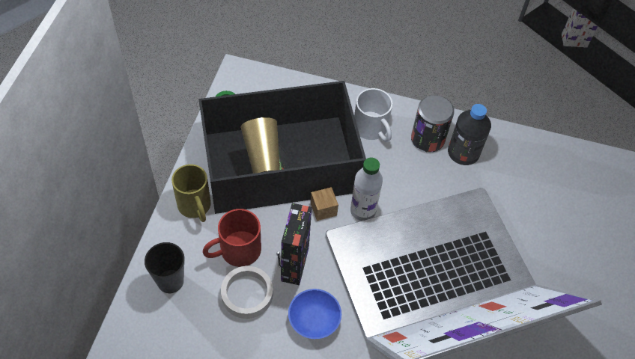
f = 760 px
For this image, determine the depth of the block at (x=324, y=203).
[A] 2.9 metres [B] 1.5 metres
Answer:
B
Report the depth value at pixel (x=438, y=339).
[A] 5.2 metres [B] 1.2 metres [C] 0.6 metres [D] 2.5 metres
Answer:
B
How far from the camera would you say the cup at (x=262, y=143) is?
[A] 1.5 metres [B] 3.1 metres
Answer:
A
